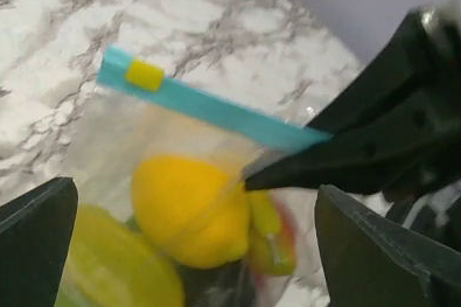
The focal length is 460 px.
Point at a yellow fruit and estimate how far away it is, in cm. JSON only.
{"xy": [190, 209], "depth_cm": 27.3}
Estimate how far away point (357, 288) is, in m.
0.106
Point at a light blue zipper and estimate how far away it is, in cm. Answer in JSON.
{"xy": [269, 131], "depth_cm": 22.4}
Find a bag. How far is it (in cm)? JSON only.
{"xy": [182, 257], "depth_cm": 28.0}
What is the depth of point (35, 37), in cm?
50.4
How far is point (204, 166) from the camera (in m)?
0.284
